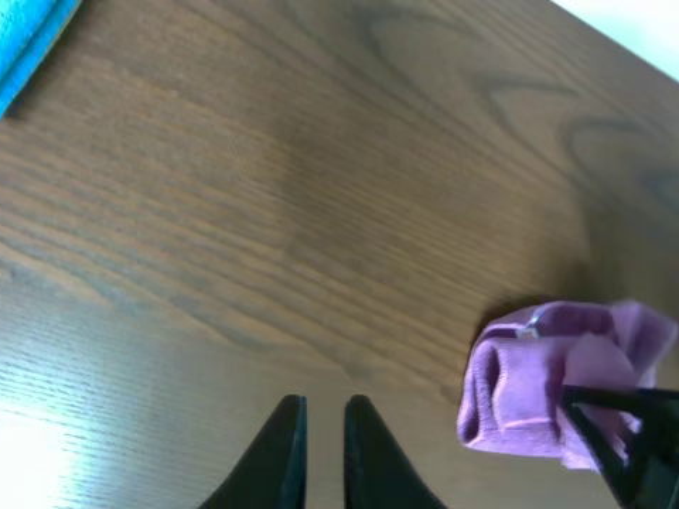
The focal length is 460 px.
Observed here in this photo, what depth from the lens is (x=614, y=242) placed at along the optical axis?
42.1 cm

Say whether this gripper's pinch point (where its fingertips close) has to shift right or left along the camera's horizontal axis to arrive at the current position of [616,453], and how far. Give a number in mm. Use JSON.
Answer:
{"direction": "right", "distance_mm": 170}

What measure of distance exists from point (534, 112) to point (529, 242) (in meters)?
0.110

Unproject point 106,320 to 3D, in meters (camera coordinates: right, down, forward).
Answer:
(-0.143, 0.040, 0.275)

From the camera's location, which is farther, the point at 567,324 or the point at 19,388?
the point at 567,324

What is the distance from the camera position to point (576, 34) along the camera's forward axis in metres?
0.409

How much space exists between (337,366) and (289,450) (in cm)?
26.3

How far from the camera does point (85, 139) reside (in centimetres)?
27.3

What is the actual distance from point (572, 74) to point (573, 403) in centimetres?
27.9

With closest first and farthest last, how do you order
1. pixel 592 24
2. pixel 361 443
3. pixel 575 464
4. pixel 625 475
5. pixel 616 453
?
pixel 361 443 < pixel 625 475 < pixel 616 453 < pixel 575 464 < pixel 592 24

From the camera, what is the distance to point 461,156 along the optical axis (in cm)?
36.6

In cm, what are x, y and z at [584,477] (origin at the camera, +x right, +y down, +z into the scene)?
(21.4, 19.4, 40.5)

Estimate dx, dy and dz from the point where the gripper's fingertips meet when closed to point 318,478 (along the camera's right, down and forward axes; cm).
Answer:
(-1.0, 12.3, 22.6)

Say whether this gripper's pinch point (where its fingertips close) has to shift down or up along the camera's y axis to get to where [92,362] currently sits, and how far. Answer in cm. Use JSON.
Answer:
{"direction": "down", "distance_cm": 3.2}

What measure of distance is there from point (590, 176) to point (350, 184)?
0.751 ft

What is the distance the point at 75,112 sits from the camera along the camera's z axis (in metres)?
0.271

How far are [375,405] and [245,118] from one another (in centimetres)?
22.3

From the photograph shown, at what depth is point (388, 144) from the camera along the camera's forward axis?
34.4 cm

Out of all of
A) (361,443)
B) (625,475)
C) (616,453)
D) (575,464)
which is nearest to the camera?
(361,443)

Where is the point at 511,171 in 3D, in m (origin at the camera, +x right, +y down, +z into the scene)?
(0.141, -0.068, 0.382)

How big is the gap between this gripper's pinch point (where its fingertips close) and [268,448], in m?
0.028

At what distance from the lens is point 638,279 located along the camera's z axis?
16.97 inches

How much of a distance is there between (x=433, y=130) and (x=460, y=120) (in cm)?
2.6

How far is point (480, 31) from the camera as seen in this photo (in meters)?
0.374

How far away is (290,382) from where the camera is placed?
31.5cm

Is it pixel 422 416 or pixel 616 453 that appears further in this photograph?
pixel 422 416
